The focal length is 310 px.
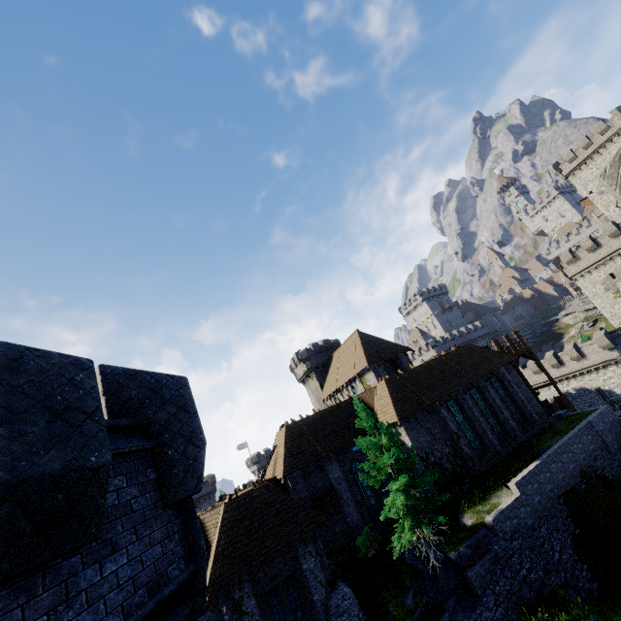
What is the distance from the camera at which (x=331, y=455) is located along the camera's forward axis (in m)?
23.9

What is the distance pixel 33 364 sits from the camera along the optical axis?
113 inches

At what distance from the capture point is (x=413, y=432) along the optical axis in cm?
2388

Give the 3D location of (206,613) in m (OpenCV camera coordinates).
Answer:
(-5.93, 17.23, 17.64)

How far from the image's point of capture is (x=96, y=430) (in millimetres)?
3180

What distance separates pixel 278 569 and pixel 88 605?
18.5 metres

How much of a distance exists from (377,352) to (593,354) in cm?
2995

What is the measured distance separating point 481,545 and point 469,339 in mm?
68132

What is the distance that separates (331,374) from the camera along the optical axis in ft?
155

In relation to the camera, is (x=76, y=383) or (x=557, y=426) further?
(x=557, y=426)

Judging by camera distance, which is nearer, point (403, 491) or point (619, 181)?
point (619, 181)

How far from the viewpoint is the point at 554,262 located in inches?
1938

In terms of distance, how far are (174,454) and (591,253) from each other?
197 ft

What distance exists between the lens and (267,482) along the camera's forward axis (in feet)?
67.4

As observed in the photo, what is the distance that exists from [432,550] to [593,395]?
4236 centimetres

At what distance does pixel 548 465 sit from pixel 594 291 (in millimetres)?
39154

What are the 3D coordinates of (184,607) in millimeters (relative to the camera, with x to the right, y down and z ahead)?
(-1589, 3760, 3926)

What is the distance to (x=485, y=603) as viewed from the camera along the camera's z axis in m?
15.3

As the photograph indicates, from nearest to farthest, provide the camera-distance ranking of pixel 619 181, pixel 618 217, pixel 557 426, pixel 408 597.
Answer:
pixel 619 181 < pixel 408 597 < pixel 557 426 < pixel 618 217

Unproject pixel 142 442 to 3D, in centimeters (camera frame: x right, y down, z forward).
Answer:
(-235, 185, 433)

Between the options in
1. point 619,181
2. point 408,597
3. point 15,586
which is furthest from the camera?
point 408,597

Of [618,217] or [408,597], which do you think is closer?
[408,597]

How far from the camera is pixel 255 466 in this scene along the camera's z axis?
67.9m
